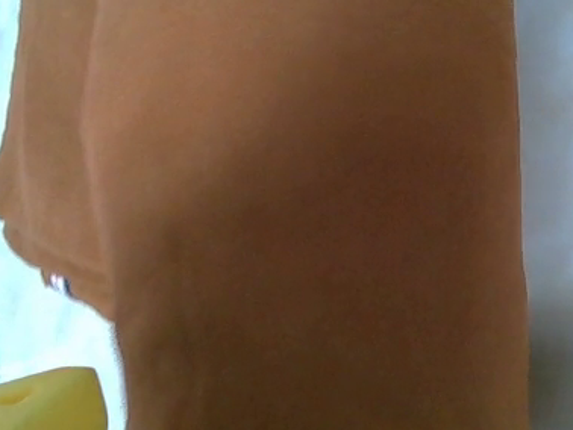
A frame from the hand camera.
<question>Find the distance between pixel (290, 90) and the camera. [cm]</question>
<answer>11.6</answer>
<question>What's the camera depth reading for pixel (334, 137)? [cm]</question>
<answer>11.5</answer>
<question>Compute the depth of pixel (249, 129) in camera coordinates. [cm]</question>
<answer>11.8</answer>
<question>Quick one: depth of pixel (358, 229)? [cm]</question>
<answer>11.4</answer>
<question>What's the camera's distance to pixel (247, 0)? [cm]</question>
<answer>12.4</answer>
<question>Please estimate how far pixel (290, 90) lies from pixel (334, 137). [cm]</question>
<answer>1.3</answer>
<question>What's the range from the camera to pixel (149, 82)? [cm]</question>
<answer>13.0</answer>
